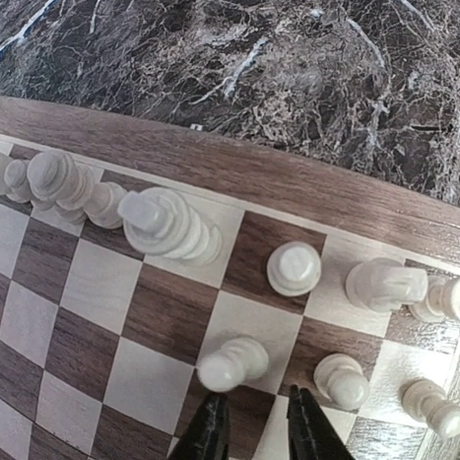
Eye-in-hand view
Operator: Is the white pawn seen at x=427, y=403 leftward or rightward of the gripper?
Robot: right
